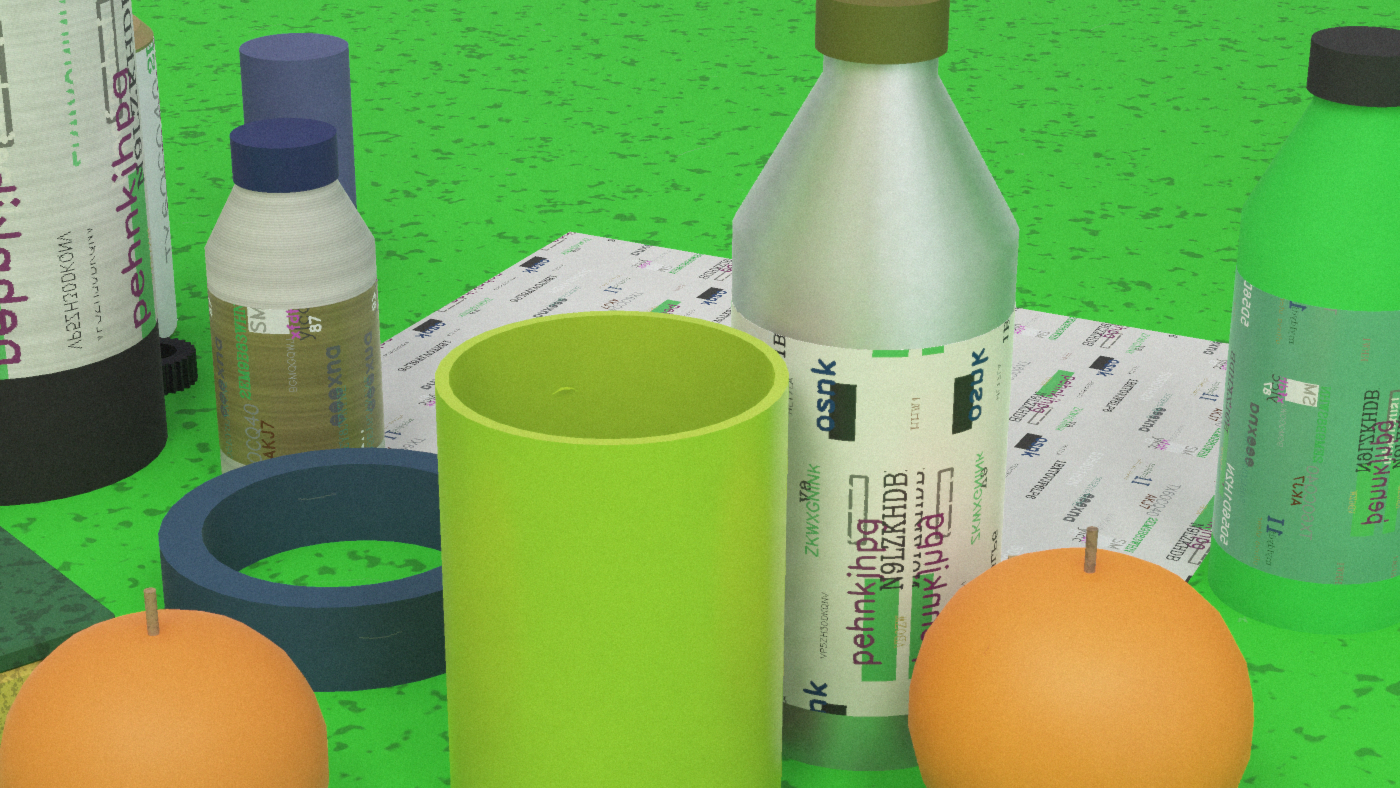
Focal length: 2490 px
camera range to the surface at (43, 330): 72 centimetres
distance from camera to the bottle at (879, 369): 56 centimetres
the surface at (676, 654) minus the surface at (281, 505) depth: -17 centimetres
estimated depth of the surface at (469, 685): 54 centimetres
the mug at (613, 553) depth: 51 centimetres
